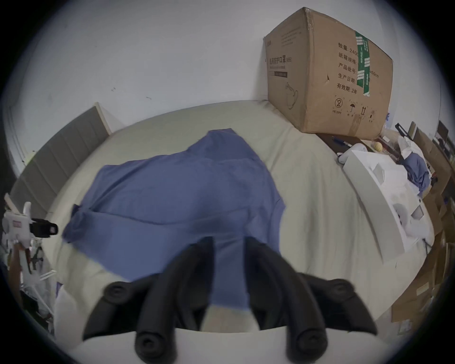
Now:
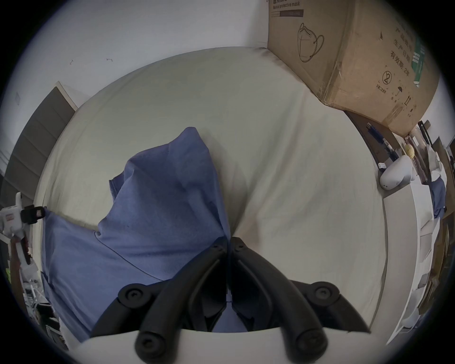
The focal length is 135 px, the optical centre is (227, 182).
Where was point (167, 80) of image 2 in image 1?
[208, 122]
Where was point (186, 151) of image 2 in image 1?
[235, 150]
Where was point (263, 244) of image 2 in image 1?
[273, 177]
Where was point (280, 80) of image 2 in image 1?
[276, 123]
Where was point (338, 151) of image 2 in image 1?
[305, 150]
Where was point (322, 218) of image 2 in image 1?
[298, 170]
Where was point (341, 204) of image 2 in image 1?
[308, 167]
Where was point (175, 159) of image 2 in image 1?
[231, 153]
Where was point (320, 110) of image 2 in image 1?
[298, 135]
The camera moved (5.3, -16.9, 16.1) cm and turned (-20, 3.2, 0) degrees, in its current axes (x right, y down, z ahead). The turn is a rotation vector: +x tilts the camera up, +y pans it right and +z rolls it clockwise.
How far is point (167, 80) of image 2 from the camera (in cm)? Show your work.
Match in image 1: (208, 122)
Lens distortion: too large to triangulate
Depth ≈ 28.7 cm
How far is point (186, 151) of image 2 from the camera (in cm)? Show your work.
Match in image 1: (235, 150)
Lens distortion: small
Without the rotation = (235, 150) rotated by (20, -3.2, 0) degrees = (228, 93)
Shift in y = 93 − 151 = -58 px
Pixels from centre = 93 − 182 = -89 px
Depth = (focal length × move down − pixels from centre × move ahead) ÷ shift = (135 × (-16.9) − (-89) × 16.1) ÷ (-58) = (-2281.5 − (-1432.9)) ÷ (-58) = -848.6 ÷ (-58) = 14.6 cm
